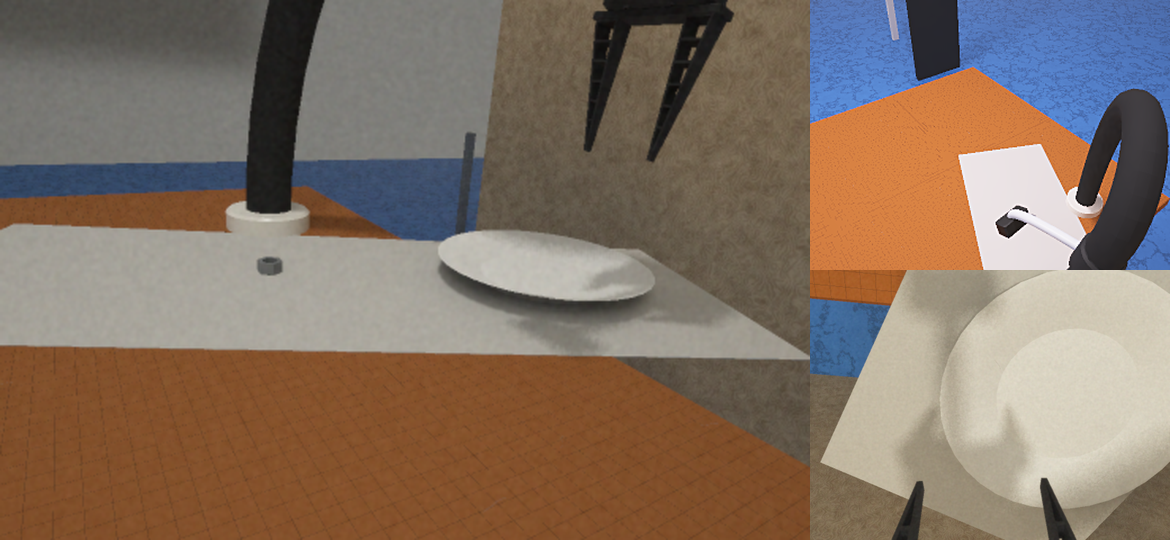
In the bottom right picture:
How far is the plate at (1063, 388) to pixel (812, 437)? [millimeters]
Close to 599 millimeters.
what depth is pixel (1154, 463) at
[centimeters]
The depth is 27.5 centimeters.
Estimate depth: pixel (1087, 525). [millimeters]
That's 328 millimeters.
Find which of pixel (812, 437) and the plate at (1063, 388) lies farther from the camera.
Pixel (812, 437) is the farther one.
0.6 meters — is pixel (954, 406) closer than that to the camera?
yes
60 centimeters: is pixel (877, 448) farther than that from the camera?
no
